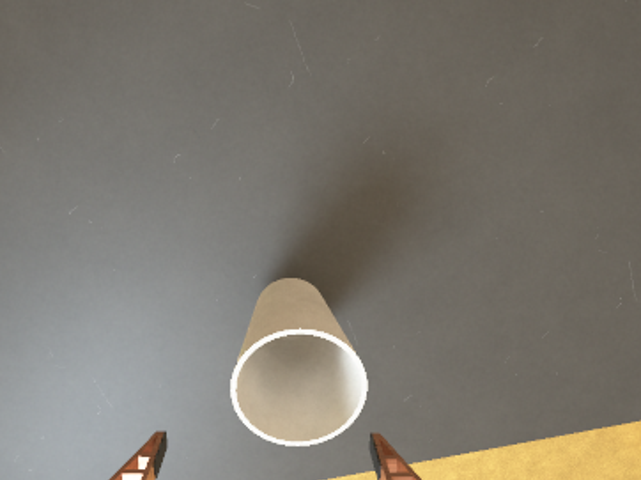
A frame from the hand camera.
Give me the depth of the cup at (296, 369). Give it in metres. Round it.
approximately 0.33 meters
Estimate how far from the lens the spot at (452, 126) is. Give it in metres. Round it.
approximately 0.34 meters
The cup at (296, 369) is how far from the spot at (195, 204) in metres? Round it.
approximately 0.14 meters
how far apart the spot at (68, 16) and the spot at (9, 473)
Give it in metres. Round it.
approximately 0.39 meters
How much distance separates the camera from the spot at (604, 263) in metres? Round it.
approximately 0.38 meters
